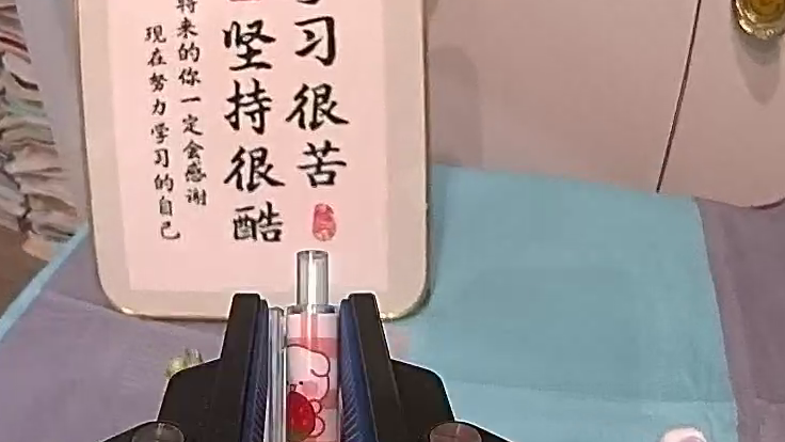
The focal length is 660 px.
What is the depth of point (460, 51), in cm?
61.9
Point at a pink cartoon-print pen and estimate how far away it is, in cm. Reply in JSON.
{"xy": [309, 327], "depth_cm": 11.5}
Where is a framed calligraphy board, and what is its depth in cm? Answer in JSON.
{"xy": [251, 24], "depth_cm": 33.9}
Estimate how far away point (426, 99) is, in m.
0.337
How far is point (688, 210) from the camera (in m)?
0.408
